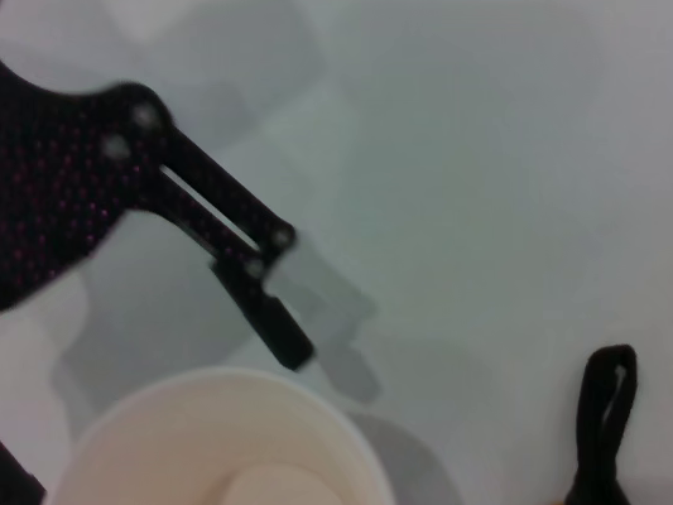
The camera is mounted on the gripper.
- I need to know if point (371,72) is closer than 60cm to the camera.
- Yes.
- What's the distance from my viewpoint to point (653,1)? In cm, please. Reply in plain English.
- Seen from the camera, point (653,1) lies at a depth of 25.8cm.
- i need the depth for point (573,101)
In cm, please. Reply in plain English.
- In camera coordinates, point (573,101) has a depth of 25.3cm.
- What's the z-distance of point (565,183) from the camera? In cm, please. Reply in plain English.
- Seen from the camera, point (565,183) lies at a depth of 24.7cm.
